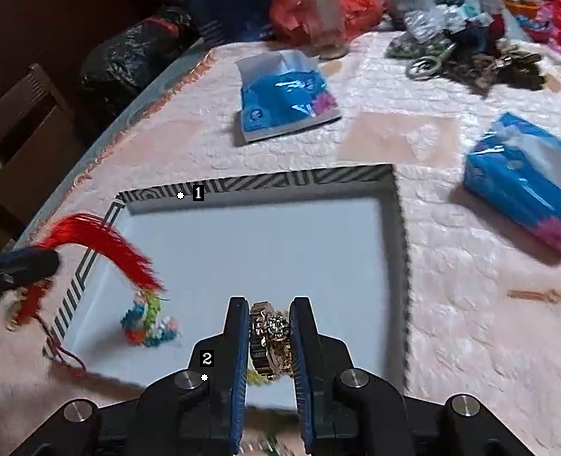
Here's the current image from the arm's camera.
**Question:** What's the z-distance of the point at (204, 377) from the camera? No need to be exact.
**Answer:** 79 mm

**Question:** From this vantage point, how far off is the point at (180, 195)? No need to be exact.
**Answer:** 407 mm

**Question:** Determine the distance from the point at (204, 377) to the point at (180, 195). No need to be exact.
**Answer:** 350 mm

